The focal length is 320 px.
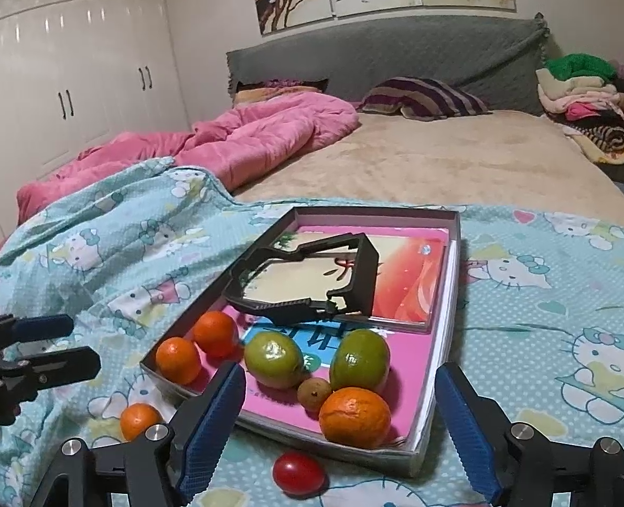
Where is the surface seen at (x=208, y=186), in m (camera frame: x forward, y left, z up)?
(0.600, 0.201, 0.132)

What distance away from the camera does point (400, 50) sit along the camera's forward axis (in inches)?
64.08

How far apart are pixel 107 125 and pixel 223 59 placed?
1.08 metres

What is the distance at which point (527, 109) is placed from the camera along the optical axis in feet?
4.63

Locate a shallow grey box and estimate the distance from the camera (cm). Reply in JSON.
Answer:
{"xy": [447, 321], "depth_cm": 22.3}

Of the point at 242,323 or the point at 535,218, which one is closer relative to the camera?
the point at 242,323

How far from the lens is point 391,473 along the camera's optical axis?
0.15 meters

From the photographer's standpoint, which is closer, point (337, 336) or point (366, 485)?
point (366, 485)

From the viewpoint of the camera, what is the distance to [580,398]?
14.0cm

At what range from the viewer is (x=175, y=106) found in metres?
2.61

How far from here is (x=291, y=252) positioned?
36.5 cm

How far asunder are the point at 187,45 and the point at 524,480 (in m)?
3.23

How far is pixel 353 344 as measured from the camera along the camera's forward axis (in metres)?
0.20

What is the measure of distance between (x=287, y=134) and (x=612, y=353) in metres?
0.89

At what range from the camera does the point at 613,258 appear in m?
0.26

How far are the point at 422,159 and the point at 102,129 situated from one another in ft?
8.02

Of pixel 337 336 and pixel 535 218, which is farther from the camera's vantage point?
pixel 535 218

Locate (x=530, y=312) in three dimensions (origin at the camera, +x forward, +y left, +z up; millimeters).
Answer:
(230, -188, -48)

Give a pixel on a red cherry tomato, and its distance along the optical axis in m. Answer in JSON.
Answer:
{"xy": [298, 473], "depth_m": 0.152}
